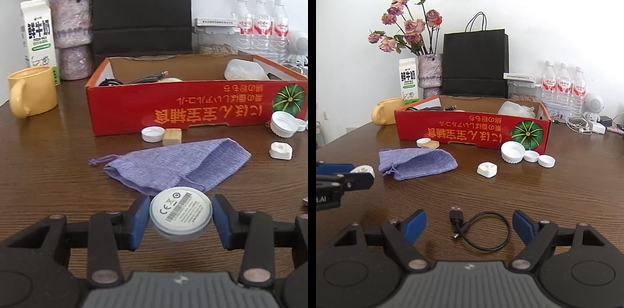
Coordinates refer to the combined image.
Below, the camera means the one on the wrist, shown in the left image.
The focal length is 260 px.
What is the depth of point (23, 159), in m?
0.294
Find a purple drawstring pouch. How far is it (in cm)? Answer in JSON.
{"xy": [179, 163], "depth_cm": 24.4}
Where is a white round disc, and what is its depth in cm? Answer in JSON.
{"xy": [181, 213], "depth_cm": 13.2}
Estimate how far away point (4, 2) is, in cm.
60.2
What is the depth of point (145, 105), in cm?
33.6
